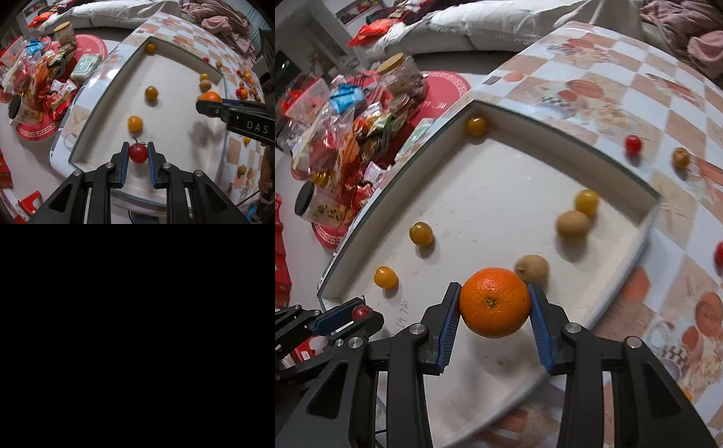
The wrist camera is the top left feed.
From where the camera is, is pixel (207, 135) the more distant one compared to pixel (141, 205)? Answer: Yes.
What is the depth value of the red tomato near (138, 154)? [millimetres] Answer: About 109 millimetres.
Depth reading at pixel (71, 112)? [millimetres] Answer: About 161 millimetres.
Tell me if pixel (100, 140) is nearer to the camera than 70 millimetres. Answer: No.
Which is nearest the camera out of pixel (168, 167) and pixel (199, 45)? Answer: Pixel (168, 167).
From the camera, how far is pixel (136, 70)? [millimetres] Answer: About 194 millimetres.
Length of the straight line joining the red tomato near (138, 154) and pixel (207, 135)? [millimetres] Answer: About 141 millimetres.
